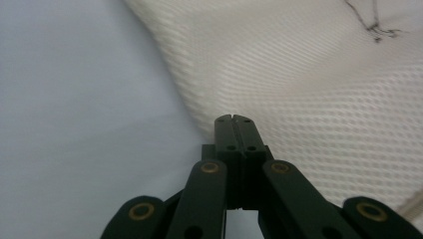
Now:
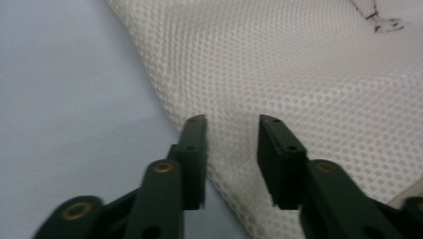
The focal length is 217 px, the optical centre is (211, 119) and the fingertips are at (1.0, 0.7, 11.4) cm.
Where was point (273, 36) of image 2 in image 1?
[287, 47]
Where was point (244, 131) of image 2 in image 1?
[269, 135]
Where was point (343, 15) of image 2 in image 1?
[347, 27]
